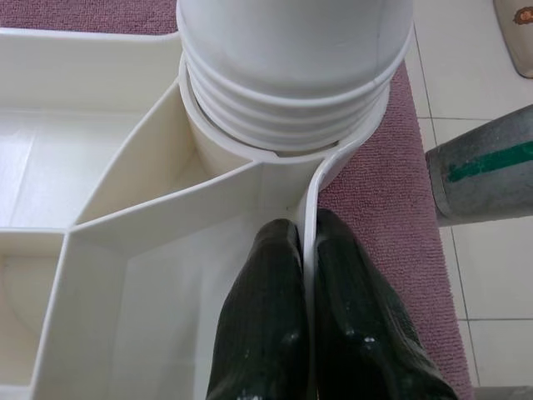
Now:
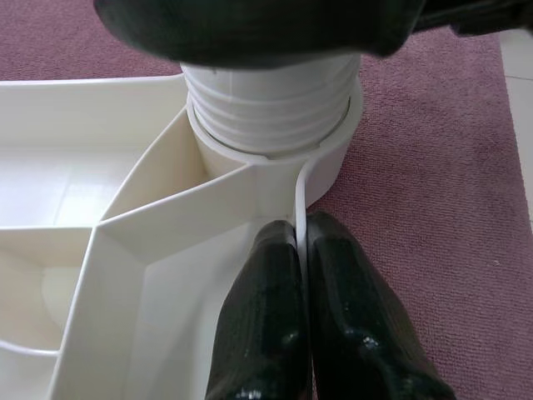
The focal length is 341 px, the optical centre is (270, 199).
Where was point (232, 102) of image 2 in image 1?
moved
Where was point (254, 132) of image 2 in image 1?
moved
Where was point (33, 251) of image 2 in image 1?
out of view
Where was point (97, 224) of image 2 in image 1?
moved
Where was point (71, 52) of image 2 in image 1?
out of view
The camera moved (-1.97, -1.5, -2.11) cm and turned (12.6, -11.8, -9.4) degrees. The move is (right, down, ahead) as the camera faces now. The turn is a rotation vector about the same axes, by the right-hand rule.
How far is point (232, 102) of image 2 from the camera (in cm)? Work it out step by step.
In image 1: it moved, so can't triangulate
Depth by eye ≈ 9.7 cm
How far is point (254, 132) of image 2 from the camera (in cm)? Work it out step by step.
In image 1: it moved, so can't triangulate
Depth by eye ≈ 10.5 cm
